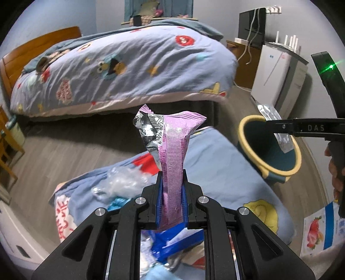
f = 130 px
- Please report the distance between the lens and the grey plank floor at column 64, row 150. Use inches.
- 24 inches
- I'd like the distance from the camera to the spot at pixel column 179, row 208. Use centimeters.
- 10 centimeters
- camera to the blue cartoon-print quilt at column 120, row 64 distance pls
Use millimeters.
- 447 millimeters
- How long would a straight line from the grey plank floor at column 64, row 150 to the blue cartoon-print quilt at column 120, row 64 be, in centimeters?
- 61 centimeters
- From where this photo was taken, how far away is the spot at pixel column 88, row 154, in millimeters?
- 617 millimeters
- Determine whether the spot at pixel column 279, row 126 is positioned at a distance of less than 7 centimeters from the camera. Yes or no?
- no
